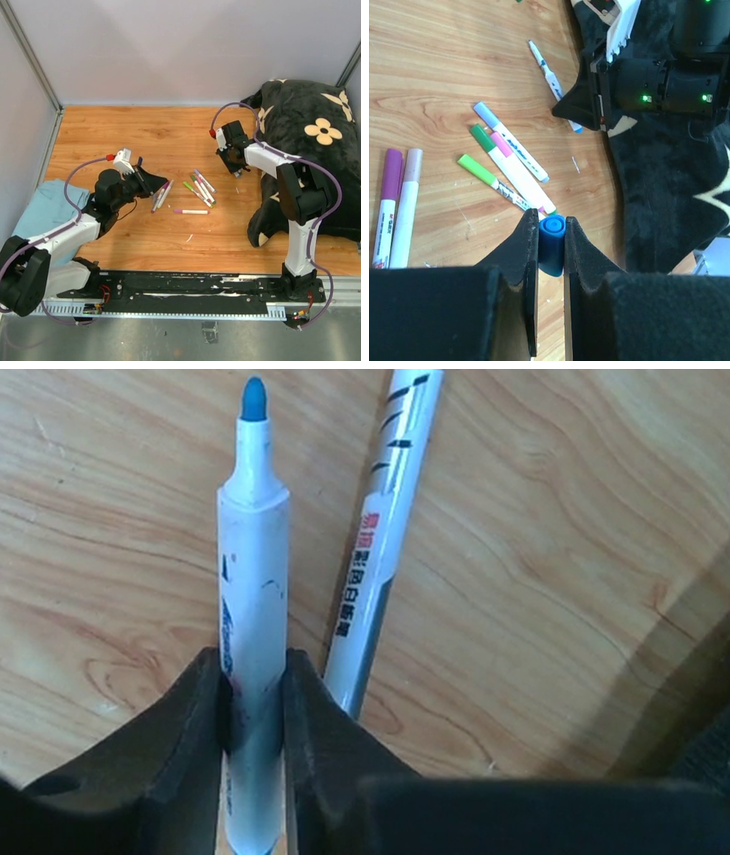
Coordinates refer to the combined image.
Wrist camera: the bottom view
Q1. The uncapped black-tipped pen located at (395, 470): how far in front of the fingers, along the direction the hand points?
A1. 2.3 cm

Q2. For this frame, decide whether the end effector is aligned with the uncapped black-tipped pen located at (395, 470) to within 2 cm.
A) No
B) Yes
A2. A

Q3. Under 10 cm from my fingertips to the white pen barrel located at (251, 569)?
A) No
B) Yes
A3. B

